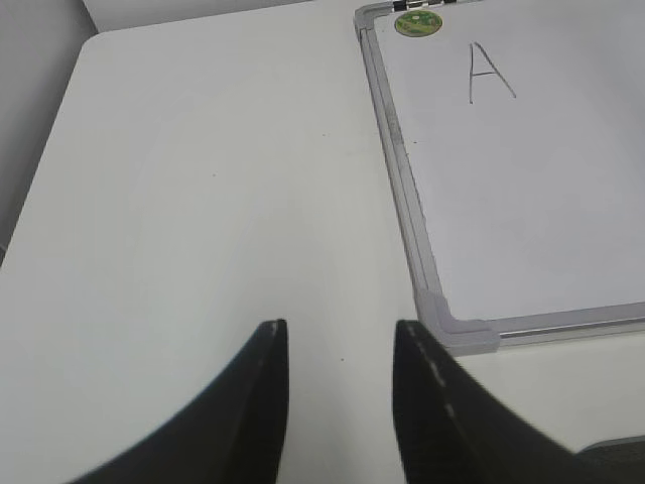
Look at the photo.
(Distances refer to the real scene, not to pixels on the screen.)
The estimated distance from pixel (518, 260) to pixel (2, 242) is 19.5 inches.
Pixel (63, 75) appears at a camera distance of 25.5 inches.
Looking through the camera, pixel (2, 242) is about 20.1 inches away.
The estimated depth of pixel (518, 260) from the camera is 14.9 inches.
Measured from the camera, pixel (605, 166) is 16.7 inches away.
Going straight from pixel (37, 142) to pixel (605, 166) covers 23.5 inches.
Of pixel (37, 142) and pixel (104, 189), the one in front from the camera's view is pixel (104, 189).
